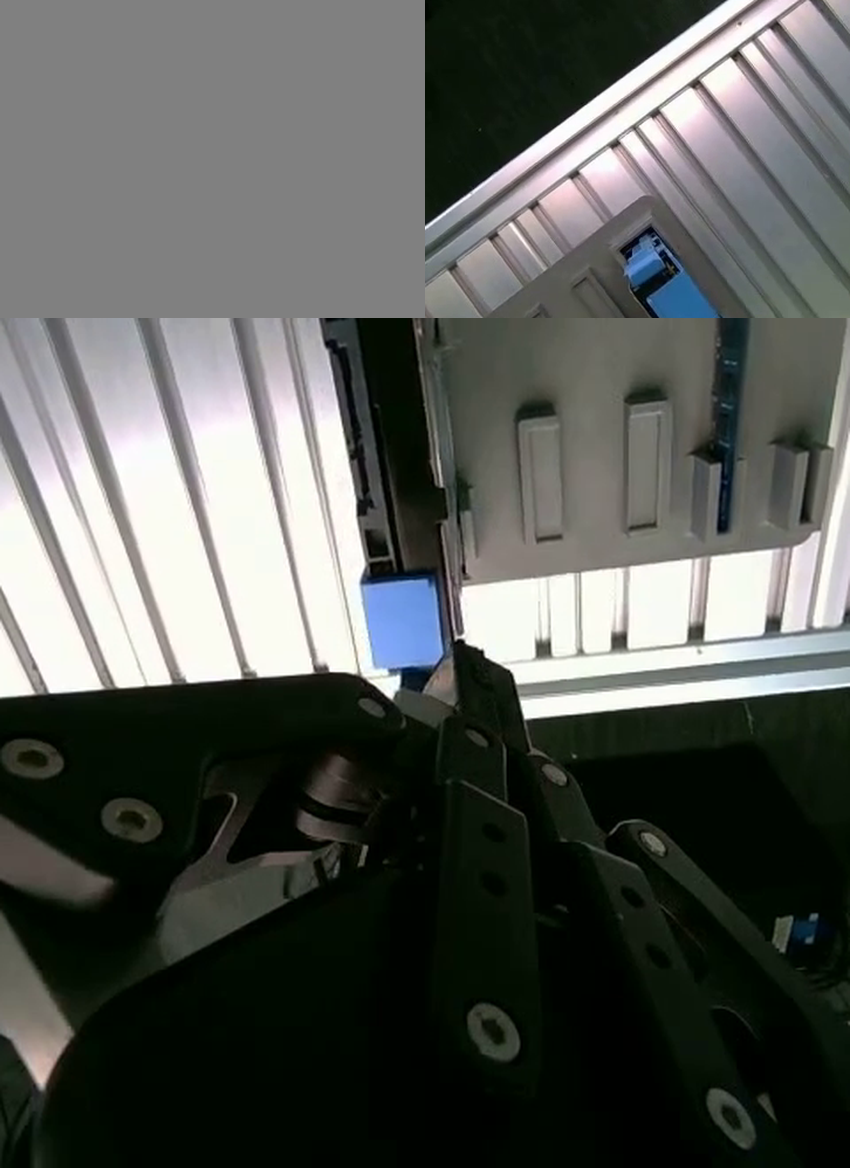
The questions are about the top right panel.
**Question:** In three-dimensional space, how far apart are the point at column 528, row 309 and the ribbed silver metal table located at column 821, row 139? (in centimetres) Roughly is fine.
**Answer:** 26 centimetres

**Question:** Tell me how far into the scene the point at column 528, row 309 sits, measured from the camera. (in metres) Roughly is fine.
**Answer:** 0.34 metres

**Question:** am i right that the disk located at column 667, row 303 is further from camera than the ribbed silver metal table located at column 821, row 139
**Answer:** no

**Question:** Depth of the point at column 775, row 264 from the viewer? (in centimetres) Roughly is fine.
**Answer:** 35 centimetres

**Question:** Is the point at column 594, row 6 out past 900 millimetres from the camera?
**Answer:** yes

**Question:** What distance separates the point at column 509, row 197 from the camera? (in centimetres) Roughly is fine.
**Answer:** 36 centimetres

